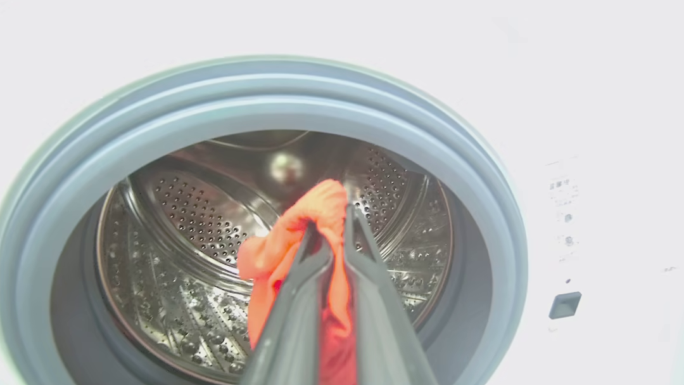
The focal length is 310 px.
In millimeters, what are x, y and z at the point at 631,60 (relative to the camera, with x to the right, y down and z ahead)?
(144, -66, 146)

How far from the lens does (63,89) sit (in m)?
0.133

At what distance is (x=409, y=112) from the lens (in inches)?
6.12

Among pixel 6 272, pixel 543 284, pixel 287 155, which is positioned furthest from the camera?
pixel 287 155

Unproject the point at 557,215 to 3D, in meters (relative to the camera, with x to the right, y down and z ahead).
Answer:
(0.138, 0.015, 0.195)

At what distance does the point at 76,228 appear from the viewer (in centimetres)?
16.1

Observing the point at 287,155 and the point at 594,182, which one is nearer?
the point at 594,182

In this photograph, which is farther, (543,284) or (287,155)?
(287,155)

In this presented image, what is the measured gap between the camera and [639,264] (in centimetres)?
19.6

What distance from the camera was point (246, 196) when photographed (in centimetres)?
57.7

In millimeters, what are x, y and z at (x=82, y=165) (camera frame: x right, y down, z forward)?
(-123, -13, 144)

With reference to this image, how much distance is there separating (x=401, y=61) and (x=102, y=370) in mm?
297

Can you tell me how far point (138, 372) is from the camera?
10.49 inches

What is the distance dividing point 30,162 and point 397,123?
0.584 feet

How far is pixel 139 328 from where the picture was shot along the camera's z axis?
0.970 ft

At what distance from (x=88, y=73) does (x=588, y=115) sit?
0.249 meters

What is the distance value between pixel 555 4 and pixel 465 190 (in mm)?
97

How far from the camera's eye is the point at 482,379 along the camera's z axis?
9.37 inches

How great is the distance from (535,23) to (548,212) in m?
0.113

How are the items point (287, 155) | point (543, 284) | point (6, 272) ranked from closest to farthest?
point (6, 272) < point (543, 284) < point (287, 155)

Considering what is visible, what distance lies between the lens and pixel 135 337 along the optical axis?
11.17 inches

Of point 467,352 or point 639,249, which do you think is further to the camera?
point 467,352

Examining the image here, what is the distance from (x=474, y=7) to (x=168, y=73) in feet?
0.467
